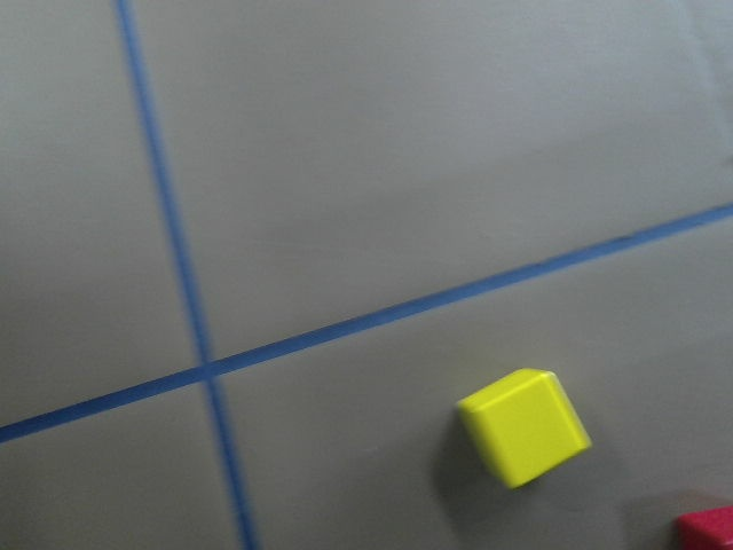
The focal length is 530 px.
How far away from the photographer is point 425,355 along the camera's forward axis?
0.360 metres

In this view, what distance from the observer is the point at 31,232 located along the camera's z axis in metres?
0.365

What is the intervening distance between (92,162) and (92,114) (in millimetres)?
36

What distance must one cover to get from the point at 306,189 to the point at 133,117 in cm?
13.4

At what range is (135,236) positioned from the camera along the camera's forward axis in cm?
36.7

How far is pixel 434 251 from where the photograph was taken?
14.58 inches

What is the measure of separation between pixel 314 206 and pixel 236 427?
158 mm

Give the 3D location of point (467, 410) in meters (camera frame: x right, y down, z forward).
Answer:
(0.062, 0.081, 0.326)

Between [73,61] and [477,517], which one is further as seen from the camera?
[73,61]

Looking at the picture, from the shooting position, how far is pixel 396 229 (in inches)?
14.63

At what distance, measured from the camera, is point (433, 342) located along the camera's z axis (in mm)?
361

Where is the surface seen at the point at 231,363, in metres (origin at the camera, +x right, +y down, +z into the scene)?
(-0.090, 0.057, 0.356)

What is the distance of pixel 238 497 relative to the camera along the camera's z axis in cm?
34.3

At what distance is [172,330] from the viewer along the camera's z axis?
0.358m

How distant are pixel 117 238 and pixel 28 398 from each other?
119mm

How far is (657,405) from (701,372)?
0.038 meters

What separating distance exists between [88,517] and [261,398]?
0.431 feet

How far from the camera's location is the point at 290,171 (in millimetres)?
375

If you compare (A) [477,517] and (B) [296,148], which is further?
(B) [296,148]

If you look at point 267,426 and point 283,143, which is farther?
point 283,143

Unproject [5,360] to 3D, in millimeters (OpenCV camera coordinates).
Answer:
(-240, 55, 352)
